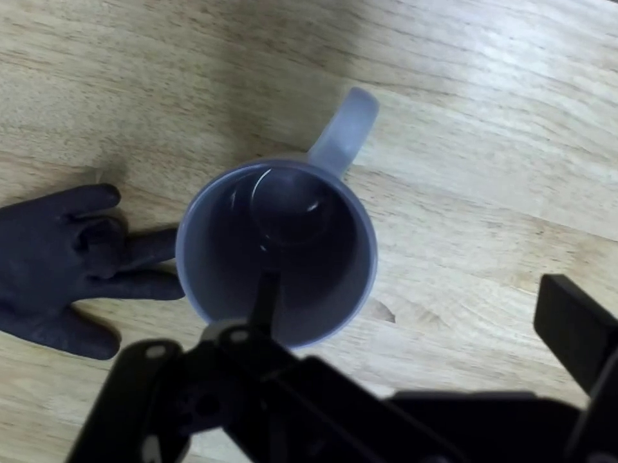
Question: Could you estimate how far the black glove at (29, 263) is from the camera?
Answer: 32.1 centimetres.

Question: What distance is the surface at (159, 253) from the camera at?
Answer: 32.2 centimetres.

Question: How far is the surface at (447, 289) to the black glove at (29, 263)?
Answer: 28.5 centimetres.

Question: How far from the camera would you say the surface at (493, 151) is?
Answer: 30.9 centimetres.

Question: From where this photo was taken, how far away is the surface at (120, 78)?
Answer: 30.5 centimetres.

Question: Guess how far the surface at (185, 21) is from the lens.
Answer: 29.5 centimetres.

